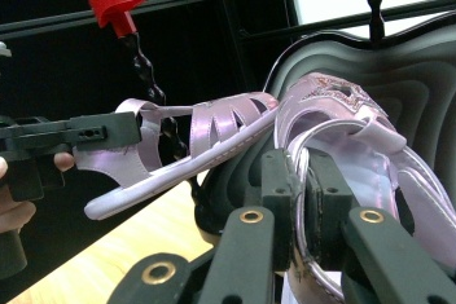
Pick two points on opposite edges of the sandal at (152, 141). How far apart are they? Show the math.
Real span ≈ 13.8 cm
Endpoints: (94, 170), (255, 91)
Span in pixels = √((255 − 94)² + (170 − 91)²) = 179 px
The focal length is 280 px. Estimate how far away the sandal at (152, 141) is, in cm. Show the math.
Distance = focal length × real span / span in pixels = 280 × 13.8 / 179 = 21.6 cm
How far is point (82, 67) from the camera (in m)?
0.97
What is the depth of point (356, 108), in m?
0.13
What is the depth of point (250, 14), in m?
1.36
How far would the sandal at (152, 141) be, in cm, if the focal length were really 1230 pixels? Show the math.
Distance = focal length × real span / span in pixels = 1230 × 13.8 / 179 = 94.8 cm
